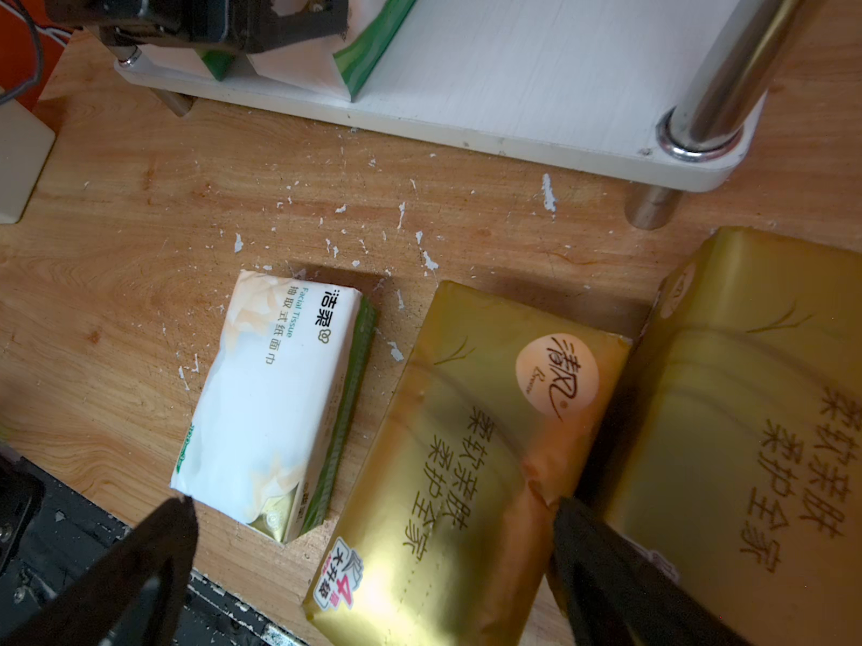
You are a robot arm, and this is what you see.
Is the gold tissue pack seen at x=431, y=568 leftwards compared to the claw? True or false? False.
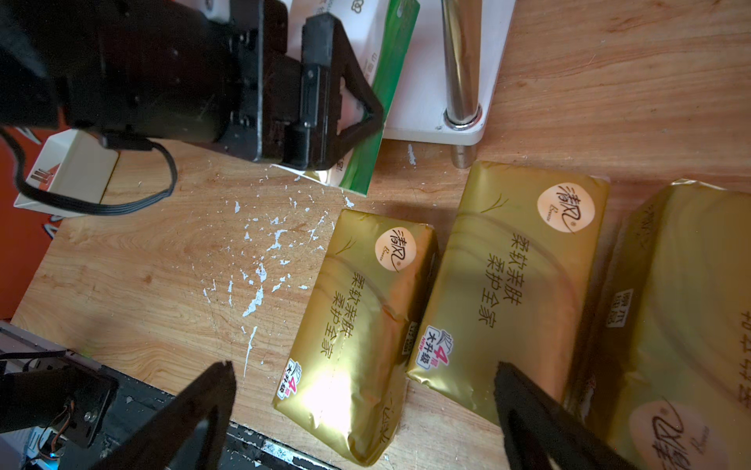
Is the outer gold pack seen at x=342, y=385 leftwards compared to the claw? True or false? True.
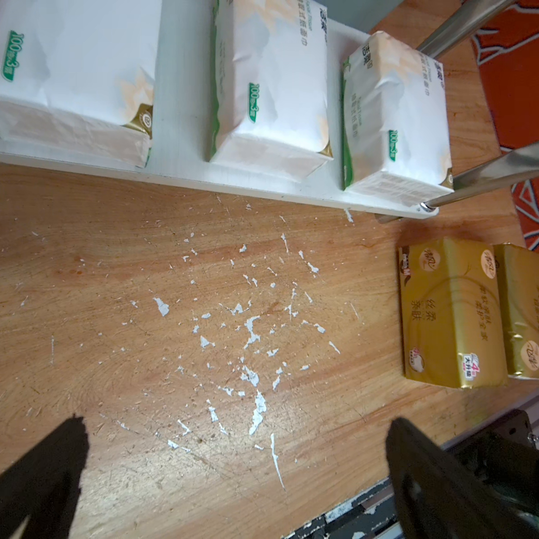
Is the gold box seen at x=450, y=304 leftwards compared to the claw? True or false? False.
